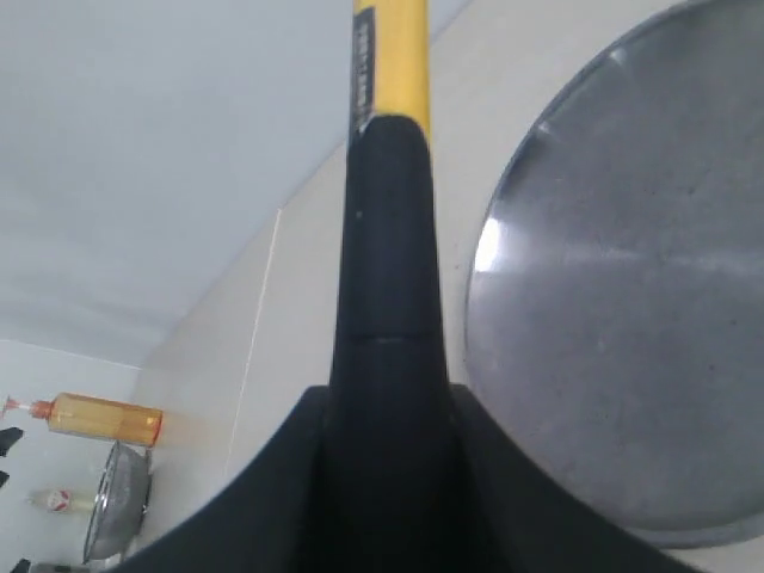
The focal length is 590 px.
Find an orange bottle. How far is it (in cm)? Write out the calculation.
Location: (96, 420)
Edges: (81, 436), (88, 396)
Size in pixels = sqrt((88 - 81)**2 + (436 - 396)**2) = 41 px
Physical size ~ 8.4 cm
Distance from the camera = focal length * physical size / size in pixels = 590 * 8.4 / 41 = 120.9 cm
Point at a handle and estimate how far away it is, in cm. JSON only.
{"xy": [389, 239], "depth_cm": 9.3}
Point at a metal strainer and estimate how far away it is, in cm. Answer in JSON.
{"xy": [114, 515], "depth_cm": 109.1}
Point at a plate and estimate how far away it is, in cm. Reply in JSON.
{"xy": [621, 300], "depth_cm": 23.1}
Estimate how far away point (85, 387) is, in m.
1.902
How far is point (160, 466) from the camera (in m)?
1.078
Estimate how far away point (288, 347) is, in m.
0.608
